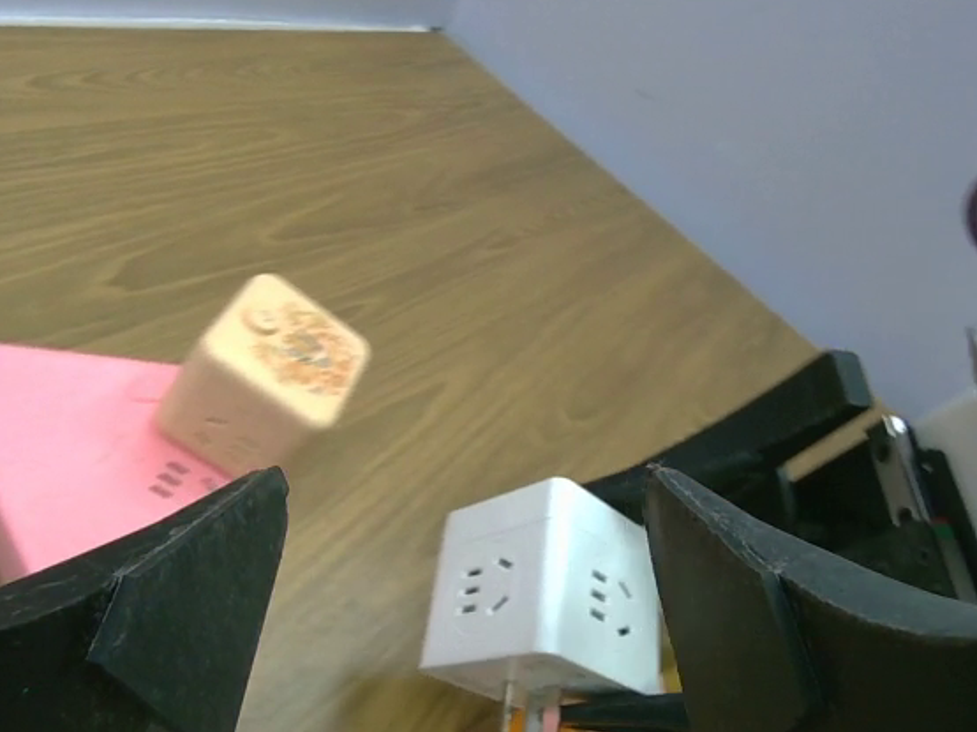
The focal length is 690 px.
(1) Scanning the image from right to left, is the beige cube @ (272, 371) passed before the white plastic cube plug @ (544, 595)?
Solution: no
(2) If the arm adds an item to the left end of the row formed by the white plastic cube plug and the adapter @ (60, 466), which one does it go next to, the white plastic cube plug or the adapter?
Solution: the adapter
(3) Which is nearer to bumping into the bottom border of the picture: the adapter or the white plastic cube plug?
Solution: the white plastic cube plug
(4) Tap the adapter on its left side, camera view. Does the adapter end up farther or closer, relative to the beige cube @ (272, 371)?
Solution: closer
